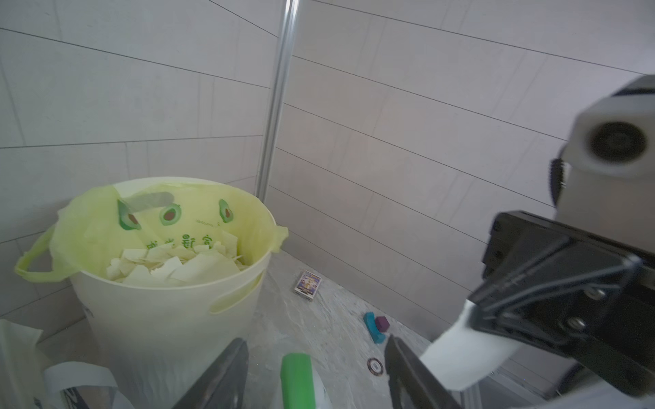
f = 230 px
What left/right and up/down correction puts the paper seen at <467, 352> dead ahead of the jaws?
4.1 in to the right and 2.5 in down
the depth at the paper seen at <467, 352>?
~6.2 in
